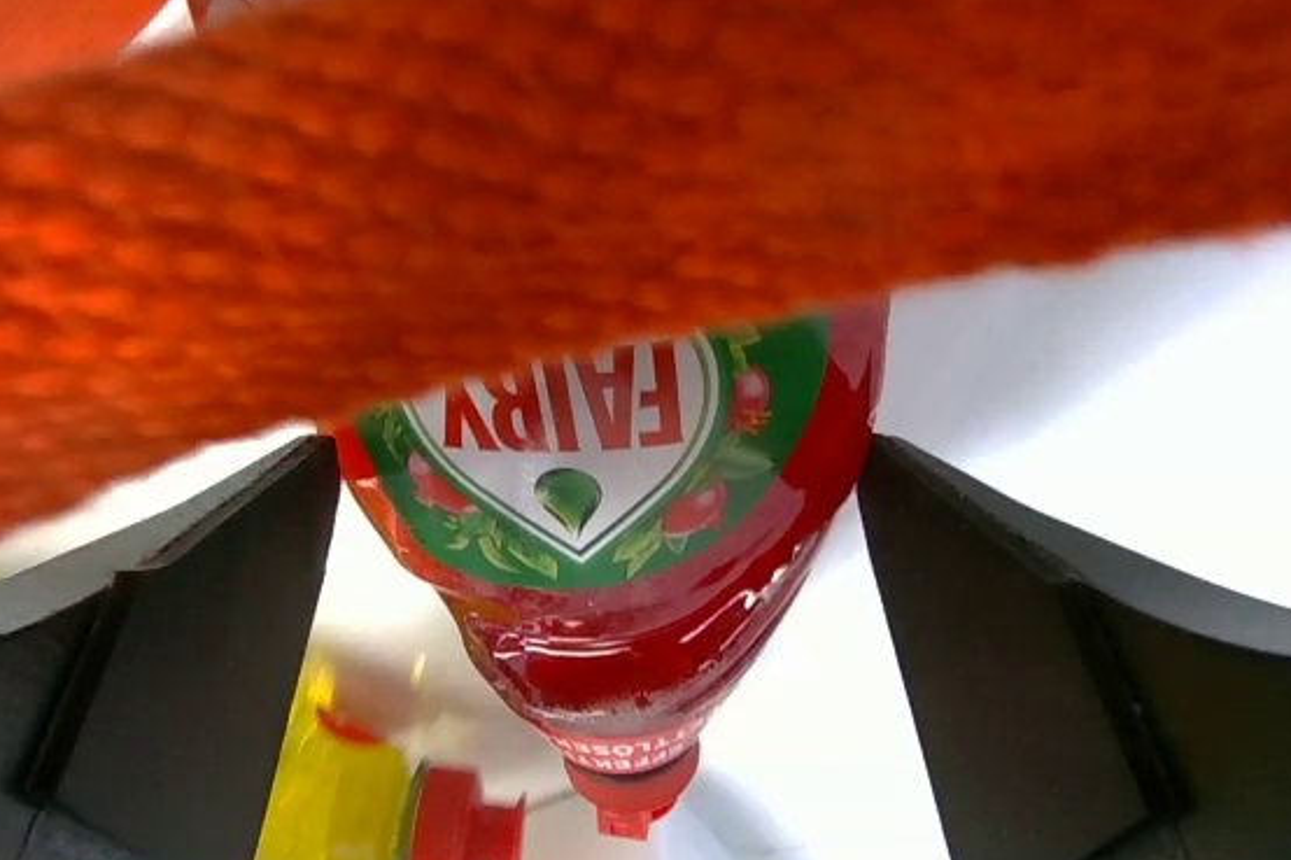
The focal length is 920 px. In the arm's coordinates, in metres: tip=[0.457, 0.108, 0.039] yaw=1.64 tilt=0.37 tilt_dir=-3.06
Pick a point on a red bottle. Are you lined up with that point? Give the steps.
Red bottle: pixel (597, 511)
Where the gripper would land: (595, 455)
Error right in the picture: about 0.001 m
Error up in the picture: about 0.012 m (as if seen from straight overhead; perspective puts the point's pixel below the landing spot)
Picture right, in the arm's axes = (cos(yaw), sin(yaw)) = (cos(1.64), sin(1.64)) = (-0.069, 0.998)
Picture up, in the arm's axes = (-sin(yaw), cos(yaw)) = (-0.998, -0.069)
Move = error right * picture right + error up * picture up = 0.001 * (-0.069, 0.998) + 0.012 * (-0.998, -0.069) = (-0.012, 0.000) m
Goal = tip + move = (0.457, 0.108) + (-0.012, 0.000) = (0.445, 0.108) m
Length of the move = sqrt((-0.012)^2 + 0.000^2) = 0.012 m
Lined up (within 0.02 m)? 0.012 < 0.02, so yes
